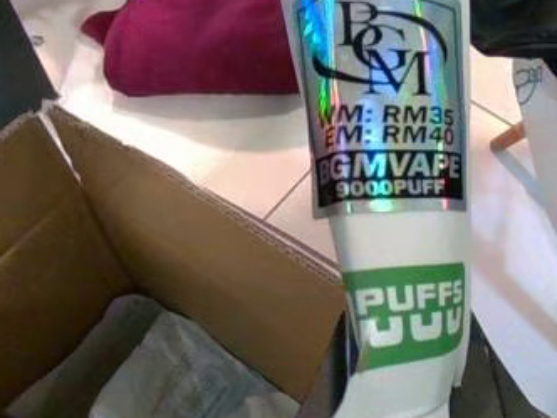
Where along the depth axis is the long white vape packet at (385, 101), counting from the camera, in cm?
6.5 centimeters
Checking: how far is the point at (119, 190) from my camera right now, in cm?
44.9 centimeters
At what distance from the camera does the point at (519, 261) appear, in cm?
81.1 centimeters
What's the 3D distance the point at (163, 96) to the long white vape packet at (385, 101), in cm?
89.8 centimeters
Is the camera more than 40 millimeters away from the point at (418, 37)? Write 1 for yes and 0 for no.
1
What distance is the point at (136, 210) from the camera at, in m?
0.458 meters
